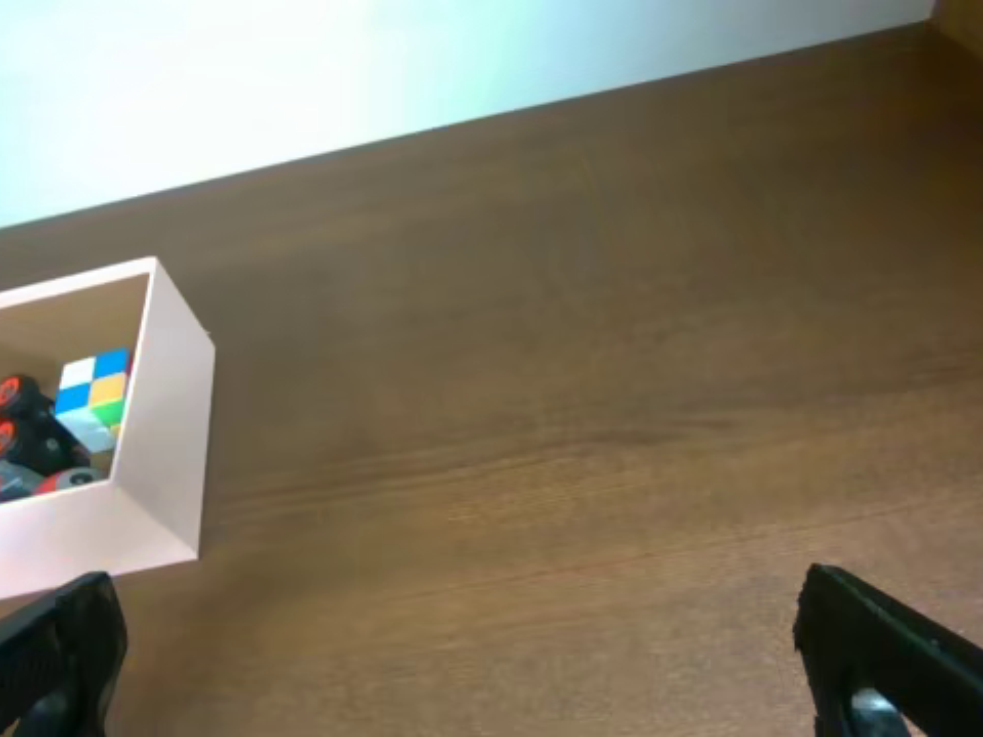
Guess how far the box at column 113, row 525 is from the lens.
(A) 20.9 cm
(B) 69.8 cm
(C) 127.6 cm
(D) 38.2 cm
(D)
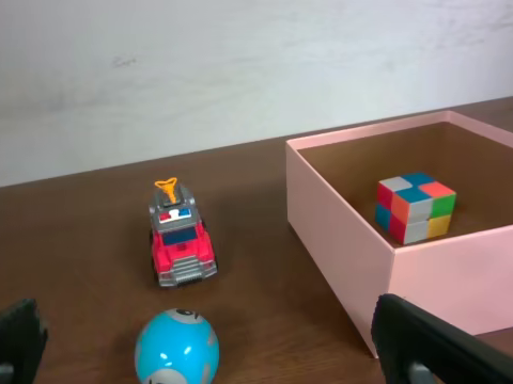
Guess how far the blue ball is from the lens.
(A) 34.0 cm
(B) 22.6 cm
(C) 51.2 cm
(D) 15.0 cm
(B)
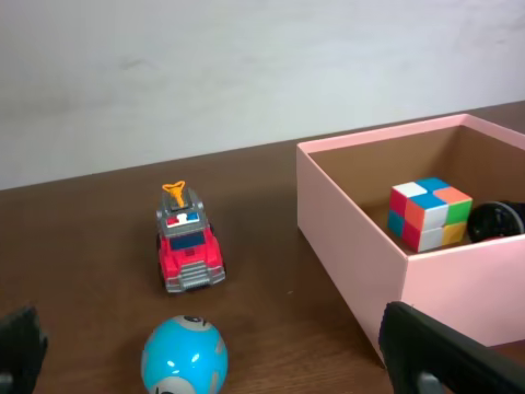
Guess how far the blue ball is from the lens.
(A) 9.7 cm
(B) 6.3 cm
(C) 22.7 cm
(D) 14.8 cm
(C)
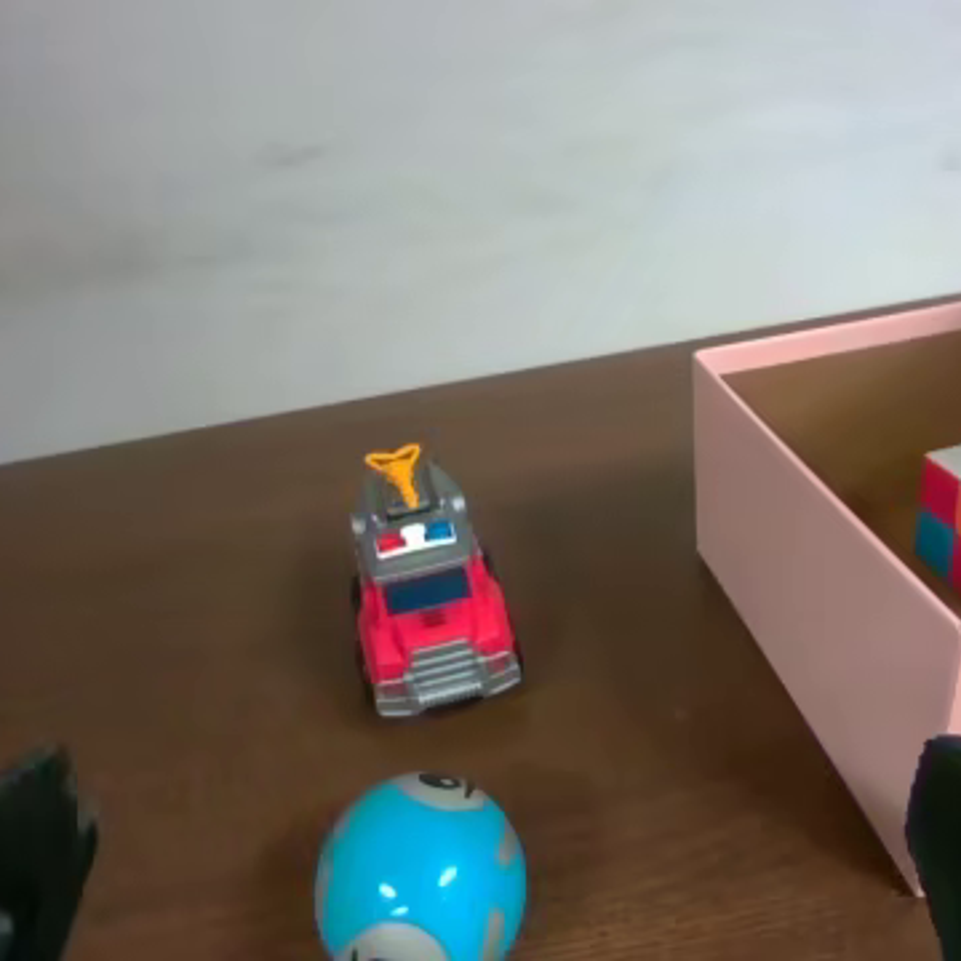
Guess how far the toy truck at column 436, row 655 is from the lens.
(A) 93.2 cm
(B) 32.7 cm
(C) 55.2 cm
(B)
